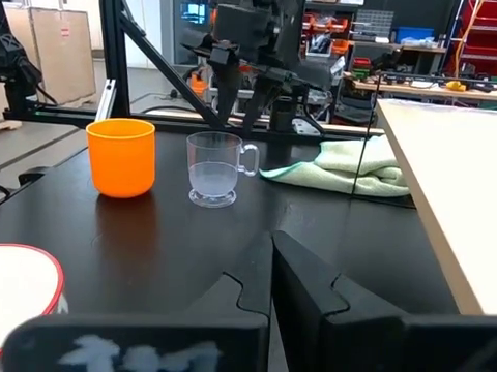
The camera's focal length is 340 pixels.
Seen from the camera, to align the gripper with the orange handled mug, should I move the orange handled mug right or left? right
If the gripper shifted slightly left, as seen from its camera, would its distance to the orange handled mug become larger or smaller? smaller
Would a small pan to the left move the light green cloth @ (x=328, y=174) closer to the edge of the picture? yes
